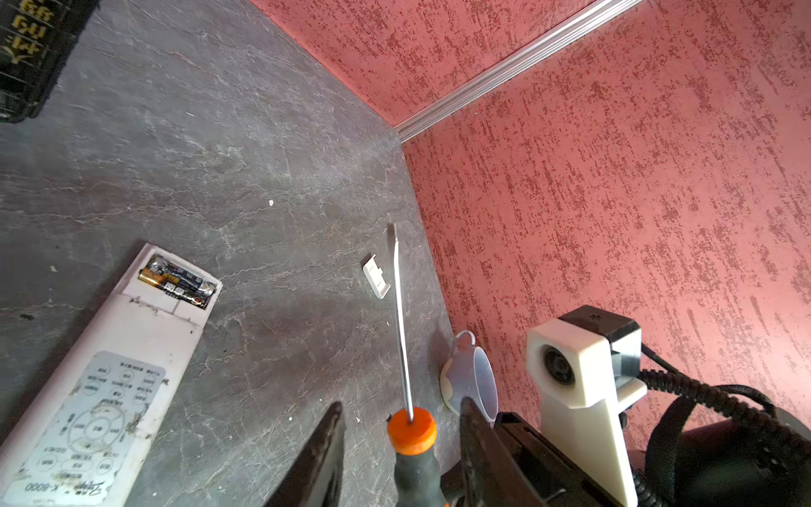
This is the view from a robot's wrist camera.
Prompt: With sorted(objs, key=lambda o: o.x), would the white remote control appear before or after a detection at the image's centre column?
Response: before

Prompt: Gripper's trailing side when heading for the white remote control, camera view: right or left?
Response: right

